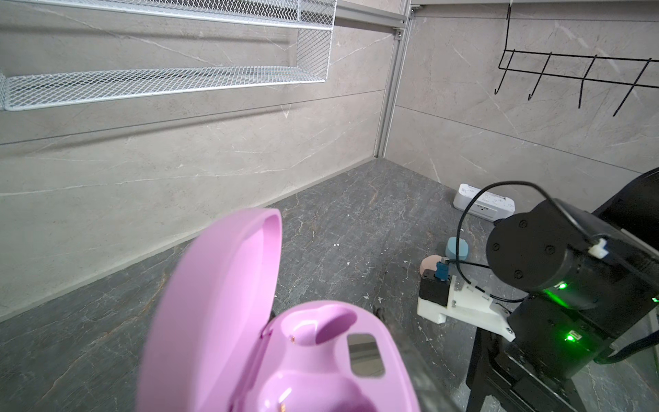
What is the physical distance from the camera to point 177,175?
1.483ft

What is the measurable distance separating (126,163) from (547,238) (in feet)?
1.810

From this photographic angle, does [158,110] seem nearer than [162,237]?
Yes

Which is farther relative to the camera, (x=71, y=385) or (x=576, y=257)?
(x=71, y=385)

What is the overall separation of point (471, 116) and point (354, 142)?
1.221 feet

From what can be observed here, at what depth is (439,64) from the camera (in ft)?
2.392

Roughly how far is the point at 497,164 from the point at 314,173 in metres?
0.563

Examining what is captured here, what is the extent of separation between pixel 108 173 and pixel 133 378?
0.944 feet

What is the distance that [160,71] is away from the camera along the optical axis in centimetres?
35.4

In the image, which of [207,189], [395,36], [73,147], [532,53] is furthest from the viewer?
[395,36]

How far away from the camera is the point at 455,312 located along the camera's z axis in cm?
24.9

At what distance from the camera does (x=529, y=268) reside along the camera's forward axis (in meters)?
0.167

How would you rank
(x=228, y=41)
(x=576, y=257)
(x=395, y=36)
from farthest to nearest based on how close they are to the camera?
(x=395, y=36) > (x=228, y=41) > (x=576, y=257)

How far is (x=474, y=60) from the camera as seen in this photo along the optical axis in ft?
2.179

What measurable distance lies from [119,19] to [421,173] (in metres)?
0.874

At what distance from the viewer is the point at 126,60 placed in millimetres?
341

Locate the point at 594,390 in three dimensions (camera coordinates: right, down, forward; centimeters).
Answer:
(37.1, 25.4, 32.1)

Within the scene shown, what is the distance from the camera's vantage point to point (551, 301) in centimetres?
19.8

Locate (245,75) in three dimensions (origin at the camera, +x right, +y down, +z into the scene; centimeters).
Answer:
(-14.6, -19.7, 39.9)

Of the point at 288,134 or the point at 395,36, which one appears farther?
the point at 395,36

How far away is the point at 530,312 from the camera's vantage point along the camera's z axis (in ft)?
0.690

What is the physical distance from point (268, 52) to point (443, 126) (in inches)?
23.45

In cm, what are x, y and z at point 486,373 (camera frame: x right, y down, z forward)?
(14.3, 15.1, 21.0)
